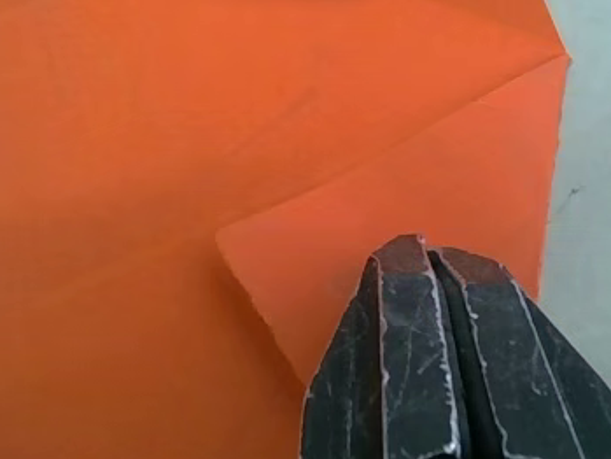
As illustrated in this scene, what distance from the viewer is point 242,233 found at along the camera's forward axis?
10.9 centimetres

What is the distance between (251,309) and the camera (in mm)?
103

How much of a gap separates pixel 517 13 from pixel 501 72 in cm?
1.7

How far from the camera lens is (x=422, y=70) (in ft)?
0.41

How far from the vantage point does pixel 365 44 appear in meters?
0.13

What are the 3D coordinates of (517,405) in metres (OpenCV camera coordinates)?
(0.019, 0.016, 0.061)

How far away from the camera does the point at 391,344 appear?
6.8 centimetres

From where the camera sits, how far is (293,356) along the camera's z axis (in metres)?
0.10

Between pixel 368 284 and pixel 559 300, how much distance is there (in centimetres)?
4.3

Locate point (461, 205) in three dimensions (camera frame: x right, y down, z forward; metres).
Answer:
(0.025, -0.004, 0.110)

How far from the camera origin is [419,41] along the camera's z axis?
129 millimetres

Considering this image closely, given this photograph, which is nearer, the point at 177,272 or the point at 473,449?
the point at 473,449

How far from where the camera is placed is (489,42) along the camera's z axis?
129 millimetres

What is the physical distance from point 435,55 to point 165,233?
0.06 m

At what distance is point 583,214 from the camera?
111 mm

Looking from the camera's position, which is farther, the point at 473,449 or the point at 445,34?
the point at 445,34

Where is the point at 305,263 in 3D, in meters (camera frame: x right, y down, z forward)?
(0.000, 0.005, 0.105)

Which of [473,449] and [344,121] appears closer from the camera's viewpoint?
[473,449]

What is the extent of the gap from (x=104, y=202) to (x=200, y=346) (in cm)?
3.0

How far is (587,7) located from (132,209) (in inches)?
3.78

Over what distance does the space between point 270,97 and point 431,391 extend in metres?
0.07
